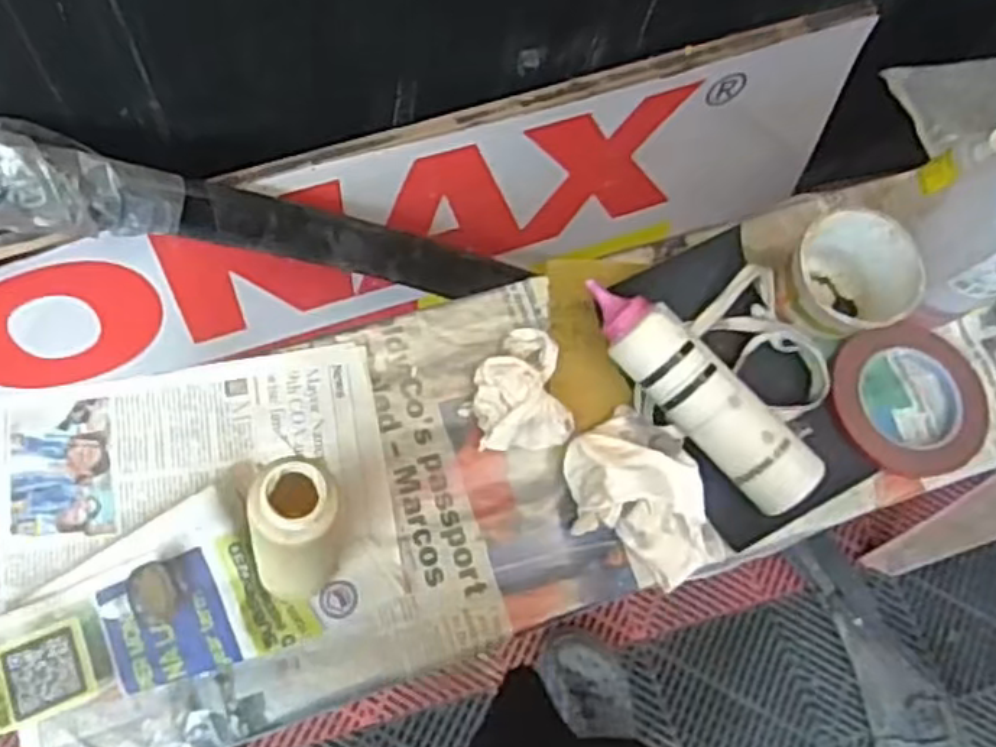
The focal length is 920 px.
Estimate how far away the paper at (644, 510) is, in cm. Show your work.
Edge pixels: (590, 430), (681, 585)
Physical size ≈ 12.9 cm
Size in the image = √((681 − 590)² + (585 − 430)²) = 180 px
Depth = focal length × physical size / size in the image = 920 × 12.9 / 180 = 65.9 cm
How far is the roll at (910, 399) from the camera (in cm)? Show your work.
Edge pixels: (830, 399), (988, 399)
Physical size ≈ 12.1 cm
Size in the image = 988 − 830 = 158 px
Depth = focal length × physical size / size in the image = 920 × 12.1 / 158 = 70.5 cm
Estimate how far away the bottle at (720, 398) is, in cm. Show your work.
Edge pixels: (586, 282), (809, 497)
Physical size ≈ 22.6 cm
Size in the image = √((809 − 586)² + (497 − 282)²) = 310 px
Depth = focal length × physical size / size in the image = 920 × 22.6 / 310 = 67.1 cm
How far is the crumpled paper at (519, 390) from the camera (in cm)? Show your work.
Edge pixels: (519, 327), (519, 451)
Physical size ≈ 9.3 cm
Size in the image = 451 − 327 = 124 px
Depth = focal length × physical size / size in the image = 920 × 9.3 / 124 = 69.0 cm
